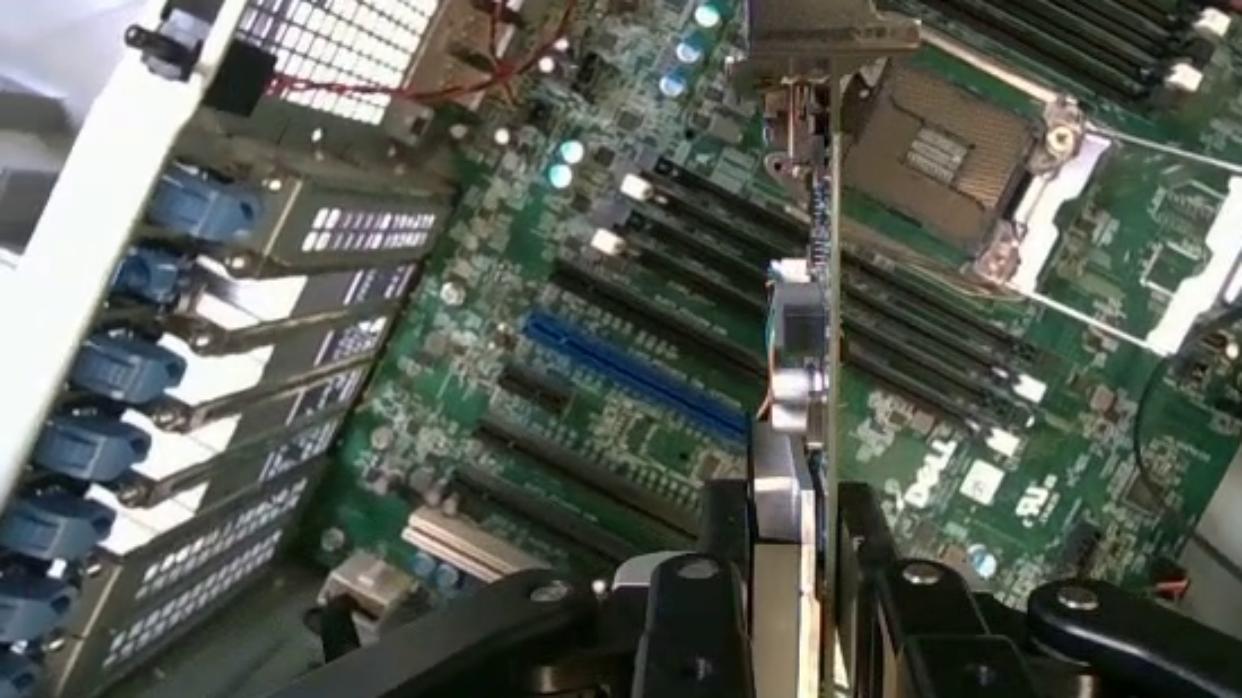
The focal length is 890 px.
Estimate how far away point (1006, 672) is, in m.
0.084
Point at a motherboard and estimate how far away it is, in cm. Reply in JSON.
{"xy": [570, 380], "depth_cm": 31.5}
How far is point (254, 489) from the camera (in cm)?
26.7
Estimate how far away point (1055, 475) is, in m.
0.310
